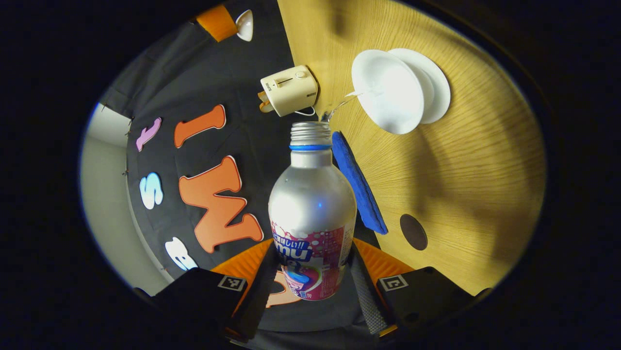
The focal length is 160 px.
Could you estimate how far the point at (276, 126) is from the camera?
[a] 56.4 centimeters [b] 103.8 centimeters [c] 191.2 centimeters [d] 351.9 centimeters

a

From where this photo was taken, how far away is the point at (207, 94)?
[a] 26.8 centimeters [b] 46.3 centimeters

b

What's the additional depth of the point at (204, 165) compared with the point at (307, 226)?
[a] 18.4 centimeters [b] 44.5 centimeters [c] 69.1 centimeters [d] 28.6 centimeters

b

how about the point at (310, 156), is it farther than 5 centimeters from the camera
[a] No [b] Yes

b

